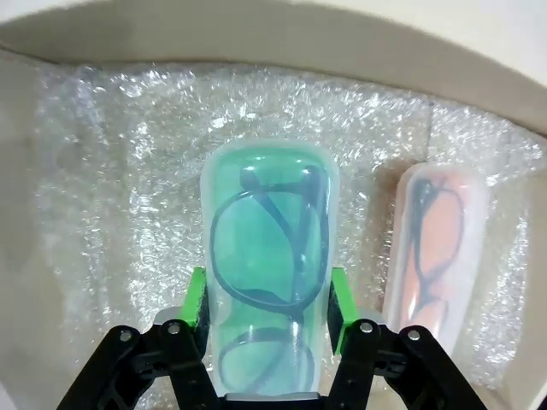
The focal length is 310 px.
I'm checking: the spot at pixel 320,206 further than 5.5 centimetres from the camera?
Yep

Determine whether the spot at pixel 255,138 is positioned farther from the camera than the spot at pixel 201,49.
Yep

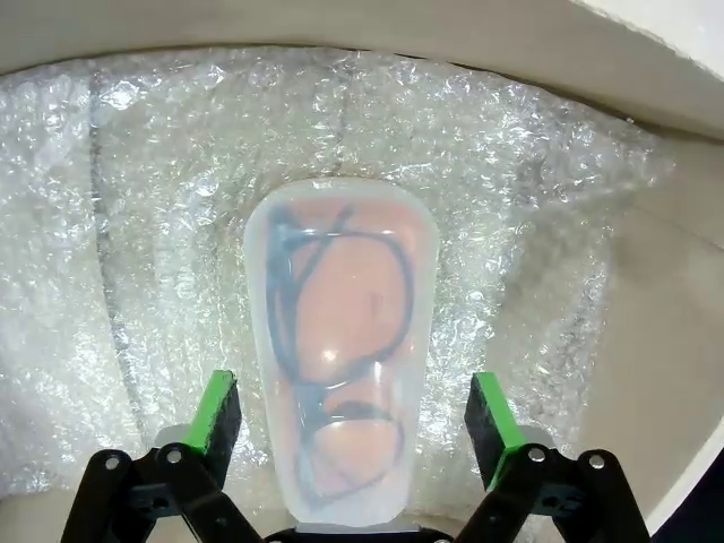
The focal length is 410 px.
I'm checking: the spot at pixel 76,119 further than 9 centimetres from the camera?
Yep

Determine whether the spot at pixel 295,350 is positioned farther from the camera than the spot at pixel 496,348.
Nope

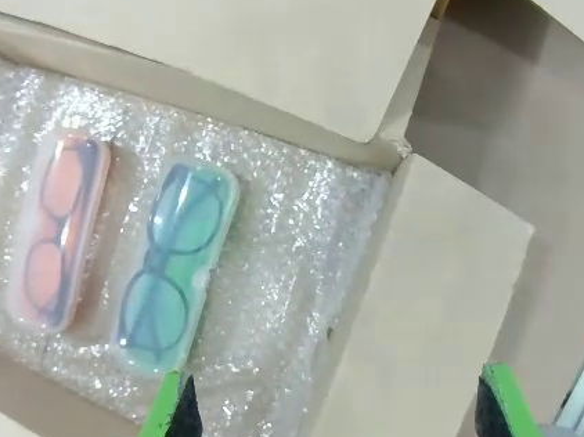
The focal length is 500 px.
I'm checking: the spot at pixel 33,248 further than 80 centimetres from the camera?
Nope

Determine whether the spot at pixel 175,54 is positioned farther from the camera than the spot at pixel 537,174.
Nope

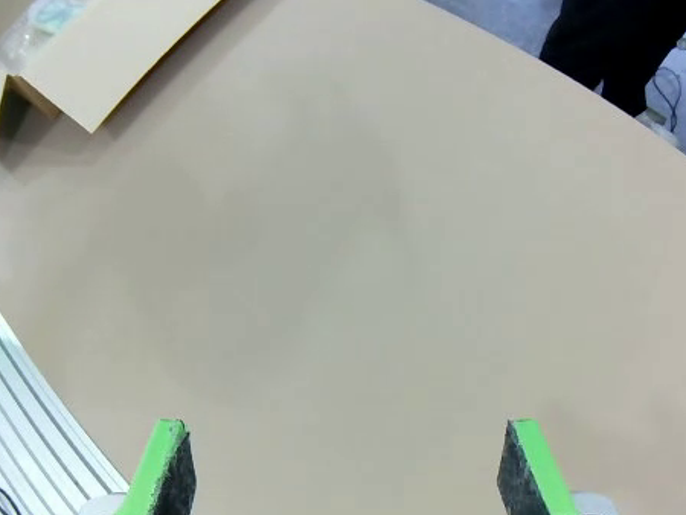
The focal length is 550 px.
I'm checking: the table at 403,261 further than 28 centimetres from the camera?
Yep

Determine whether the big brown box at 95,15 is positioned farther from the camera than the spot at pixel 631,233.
Yep

